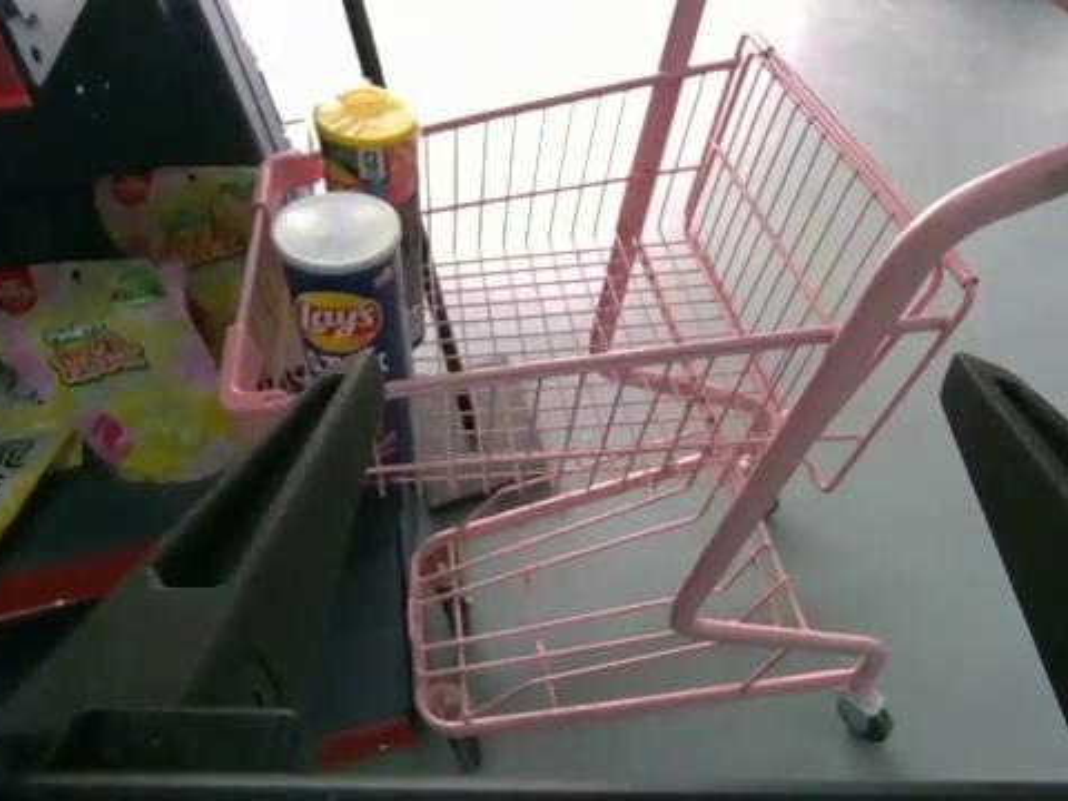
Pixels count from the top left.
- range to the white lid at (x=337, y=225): 40.7 centimetres
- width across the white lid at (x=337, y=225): 6.7 centimetres
